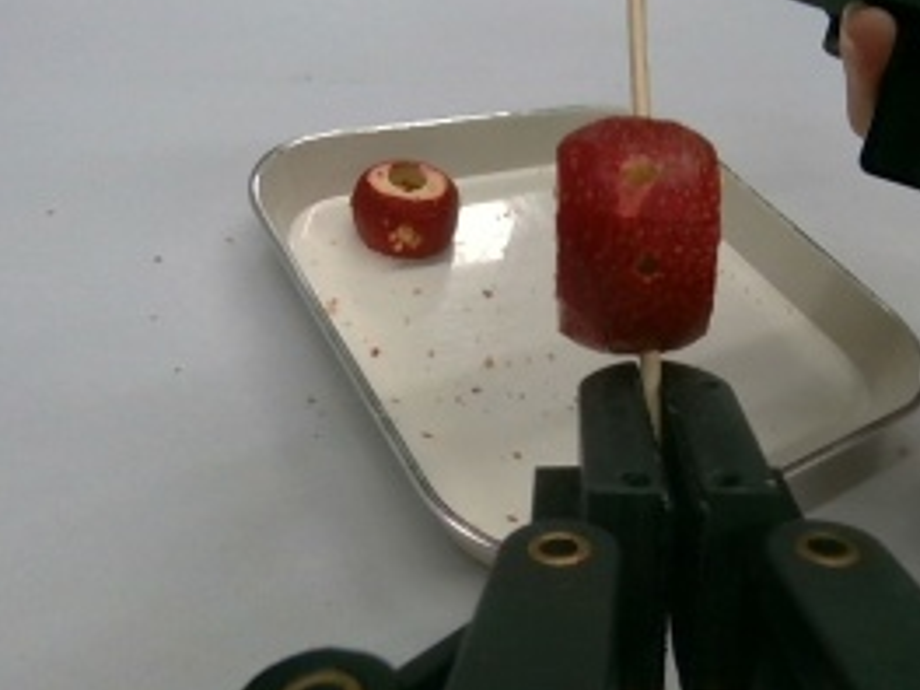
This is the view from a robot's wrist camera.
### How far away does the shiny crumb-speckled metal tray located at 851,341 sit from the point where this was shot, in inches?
That's 8.9 inches.

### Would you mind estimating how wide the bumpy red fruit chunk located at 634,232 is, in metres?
I'd put it at 0.018 metres.

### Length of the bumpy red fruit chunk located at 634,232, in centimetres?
It measures roughly 2.6 centimetres.

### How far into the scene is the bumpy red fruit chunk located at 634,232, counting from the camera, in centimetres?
Somewhere near 7.9 centimetres.

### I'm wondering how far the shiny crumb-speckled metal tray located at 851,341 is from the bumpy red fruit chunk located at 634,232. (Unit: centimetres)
Straight line: 16.7 centimetres.

